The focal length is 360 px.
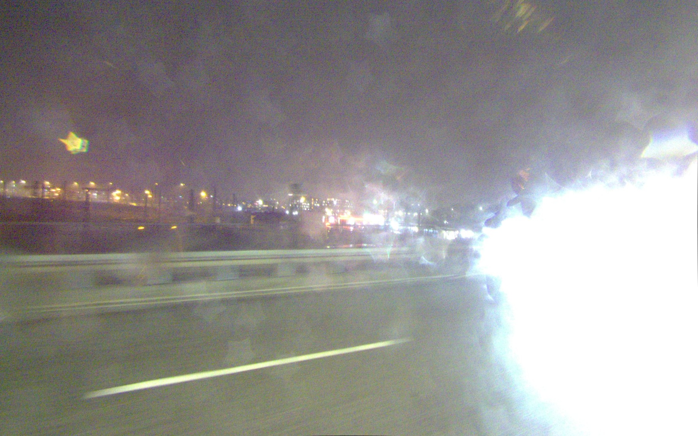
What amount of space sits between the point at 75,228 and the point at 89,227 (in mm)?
276

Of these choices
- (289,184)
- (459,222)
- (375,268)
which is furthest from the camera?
(289,184)

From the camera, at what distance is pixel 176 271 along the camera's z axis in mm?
8019

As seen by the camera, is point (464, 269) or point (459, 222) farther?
point (459, 222)

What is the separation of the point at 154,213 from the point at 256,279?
18.4m

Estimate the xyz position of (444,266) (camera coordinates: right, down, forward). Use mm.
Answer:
(2717, 1274, 10426)

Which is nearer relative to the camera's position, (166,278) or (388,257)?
(166,278)

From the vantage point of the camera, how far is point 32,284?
653cm

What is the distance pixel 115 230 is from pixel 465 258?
33.3ft

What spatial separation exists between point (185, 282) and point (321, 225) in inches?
210

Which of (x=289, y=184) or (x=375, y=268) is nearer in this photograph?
(x=375, y=268)

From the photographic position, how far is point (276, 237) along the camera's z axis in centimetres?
1108

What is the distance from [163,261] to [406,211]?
31.5 m

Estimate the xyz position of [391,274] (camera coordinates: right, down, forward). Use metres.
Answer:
(1.01, 1.32, 9.07)

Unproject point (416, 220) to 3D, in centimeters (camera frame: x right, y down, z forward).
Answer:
(248, -2, 1377)

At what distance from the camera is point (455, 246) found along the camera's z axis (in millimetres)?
10832

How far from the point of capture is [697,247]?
1226 centimetres

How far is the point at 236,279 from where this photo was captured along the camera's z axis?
7700 millimetres

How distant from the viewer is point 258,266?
902cm

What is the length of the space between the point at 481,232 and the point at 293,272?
10.4m

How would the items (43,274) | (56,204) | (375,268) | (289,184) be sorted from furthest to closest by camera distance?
1. (56,204)
2. (289,184)
3. (375,268)
4. (43,274)

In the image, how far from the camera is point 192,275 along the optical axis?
7.76 meters

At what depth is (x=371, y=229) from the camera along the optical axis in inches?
503
